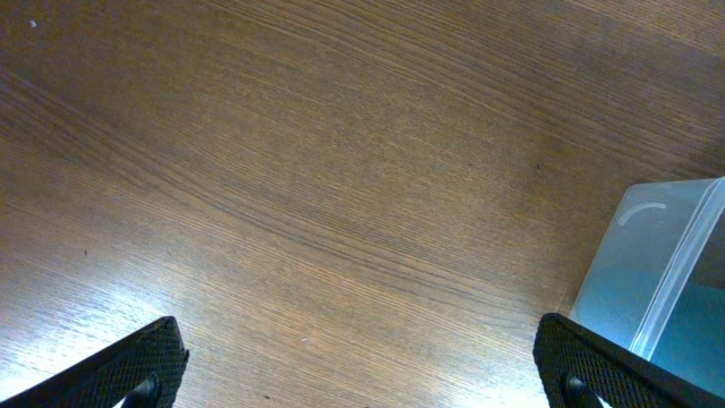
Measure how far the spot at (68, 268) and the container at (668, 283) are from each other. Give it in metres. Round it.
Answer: The distance separating the spot at (68, 268) and the container at (668, 283) is roughly 0.45 meters.
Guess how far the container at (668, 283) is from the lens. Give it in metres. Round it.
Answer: As far as I can tell, the container at (668, 283) is 0.20 meters from the camera.
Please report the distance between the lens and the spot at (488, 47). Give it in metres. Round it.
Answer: The depth of the spot at (488, 47) is 0.30 meters.
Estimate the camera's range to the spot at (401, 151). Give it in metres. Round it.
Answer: In camera coordinates, the spot at (401, 151) has a depth of 0.31 meters.
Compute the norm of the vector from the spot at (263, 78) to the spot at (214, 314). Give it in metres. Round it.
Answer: A string stretched from the spot at (263, 78) to the spot at (214, 314) would measure 0.21 meters.
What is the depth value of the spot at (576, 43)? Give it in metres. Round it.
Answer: In this image, the depth of the spot at (576, 43) is roughly 0.30 meters.
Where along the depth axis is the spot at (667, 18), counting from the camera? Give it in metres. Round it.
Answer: In camera coordinates, the spot at (667, 18) has a depth of 0.29 meters.
